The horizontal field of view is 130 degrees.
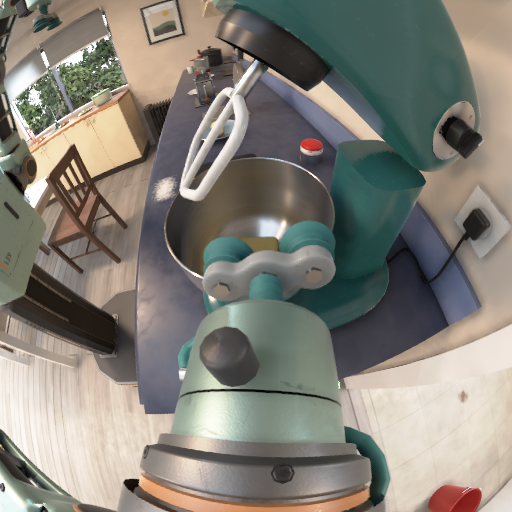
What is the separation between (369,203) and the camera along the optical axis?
0.227 metres

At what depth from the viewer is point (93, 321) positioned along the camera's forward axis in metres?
0.860

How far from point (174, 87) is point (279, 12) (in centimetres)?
297.4

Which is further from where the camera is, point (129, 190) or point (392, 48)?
point (129, 190)

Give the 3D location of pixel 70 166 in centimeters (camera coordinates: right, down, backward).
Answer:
(-120.8, -58.3, -104.1)

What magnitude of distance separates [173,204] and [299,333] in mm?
259

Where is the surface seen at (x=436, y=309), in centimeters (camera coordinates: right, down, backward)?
(35.5, 10.5, -33.6)

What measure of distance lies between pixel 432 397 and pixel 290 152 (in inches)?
59.45

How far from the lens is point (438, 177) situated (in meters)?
0.296

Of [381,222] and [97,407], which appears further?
[97,407]

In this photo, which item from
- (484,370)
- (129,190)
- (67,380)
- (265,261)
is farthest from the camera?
(129,190)

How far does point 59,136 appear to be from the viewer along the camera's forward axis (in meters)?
1.639

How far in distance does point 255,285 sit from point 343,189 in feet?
0.731

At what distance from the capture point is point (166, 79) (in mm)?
1975

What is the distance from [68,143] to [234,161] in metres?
2.861

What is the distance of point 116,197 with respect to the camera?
2.094 meters

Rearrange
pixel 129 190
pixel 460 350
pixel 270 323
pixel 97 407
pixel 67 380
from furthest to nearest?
pixel 129 190 → pixel 67 380 → pixel 97 407 → pixel 460 350 → pixel 270 323

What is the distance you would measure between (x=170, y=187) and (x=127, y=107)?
234.3 centimetres

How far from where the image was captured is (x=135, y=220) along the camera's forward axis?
1845mm

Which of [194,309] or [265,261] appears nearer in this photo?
[265,261]

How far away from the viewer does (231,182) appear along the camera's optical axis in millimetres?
338

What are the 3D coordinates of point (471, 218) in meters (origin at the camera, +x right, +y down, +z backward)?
(0.317, -0.055, -0.222)

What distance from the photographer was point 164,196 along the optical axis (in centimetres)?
57.4
